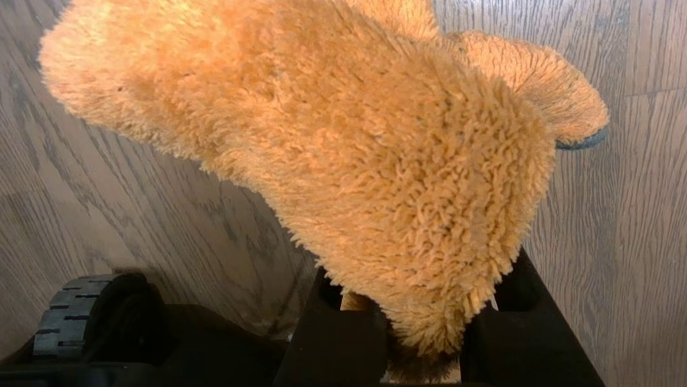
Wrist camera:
In camera coordinates, the point at (671, 115) has a depth of 428 mm.
Of the point at (516, 3) and the point at (597, 247), the one farther from the camera is the point at (597, 247).
The depth at the point at (98, 159) is 481 mm.
From the viewpoint of this photo, the point at (512, 4) is 394 mm away.
Measured in 3D, the distance from the point at (631, 84) to the point at (516, 3) is 148 mm.
The estimated depth of the point at (631, 84) from the camera is 417 mm.
